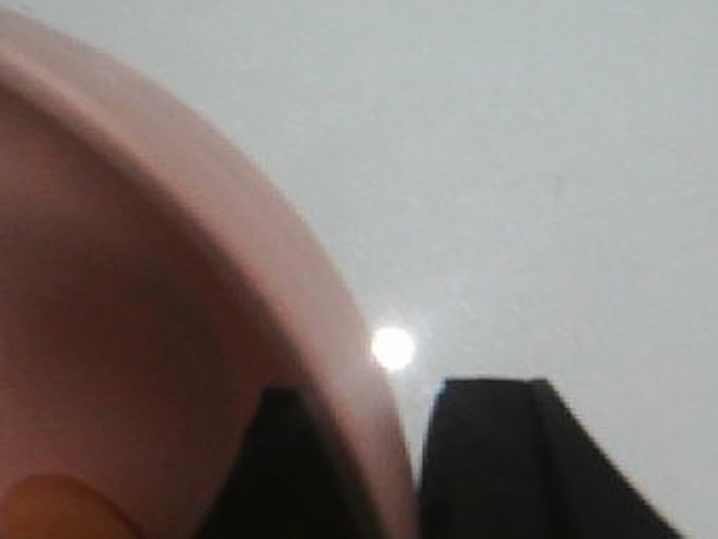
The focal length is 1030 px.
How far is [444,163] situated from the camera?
16.36 inches

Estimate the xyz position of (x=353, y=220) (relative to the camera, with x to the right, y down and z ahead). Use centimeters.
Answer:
(-0.2, -1.9, 39.7)

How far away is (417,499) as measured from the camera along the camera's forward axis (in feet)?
0.37

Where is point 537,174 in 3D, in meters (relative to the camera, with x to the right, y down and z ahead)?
(0.073, -0.039, 0.418)

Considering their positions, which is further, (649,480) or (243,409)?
(649,480)

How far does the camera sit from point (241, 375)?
0.497 ft

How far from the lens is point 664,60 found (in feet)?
1.51

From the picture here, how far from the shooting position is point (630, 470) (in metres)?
0.35

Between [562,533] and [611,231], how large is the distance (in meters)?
0.33

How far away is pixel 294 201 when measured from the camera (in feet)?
1.31

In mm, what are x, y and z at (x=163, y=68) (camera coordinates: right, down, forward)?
(-81, -83, 428)

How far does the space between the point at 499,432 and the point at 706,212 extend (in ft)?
1.10

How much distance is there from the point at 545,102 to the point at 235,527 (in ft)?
1.21

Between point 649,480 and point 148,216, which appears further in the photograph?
point 649,480

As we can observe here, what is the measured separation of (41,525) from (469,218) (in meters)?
0.27

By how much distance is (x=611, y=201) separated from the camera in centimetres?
41.4

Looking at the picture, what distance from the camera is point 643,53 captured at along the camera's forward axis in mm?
461

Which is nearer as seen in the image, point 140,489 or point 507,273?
point 140,489

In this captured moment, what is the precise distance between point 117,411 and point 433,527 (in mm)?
77

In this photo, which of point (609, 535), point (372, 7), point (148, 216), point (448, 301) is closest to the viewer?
point (609, 535)

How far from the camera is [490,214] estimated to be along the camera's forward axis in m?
0.40

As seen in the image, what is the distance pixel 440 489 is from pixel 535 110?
14.03 inches

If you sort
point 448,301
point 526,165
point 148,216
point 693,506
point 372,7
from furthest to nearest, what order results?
1. point 372,7
2. point 526,165
3. point 448,301
4. point 693,506
5. point 148,216
